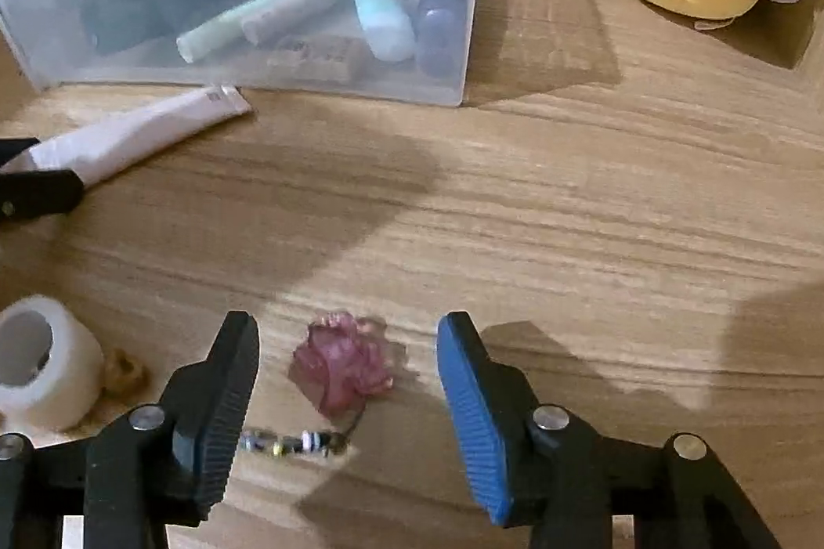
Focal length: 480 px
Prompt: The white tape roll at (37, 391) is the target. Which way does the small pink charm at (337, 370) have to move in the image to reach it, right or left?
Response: left

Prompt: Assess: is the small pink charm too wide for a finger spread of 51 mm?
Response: No.

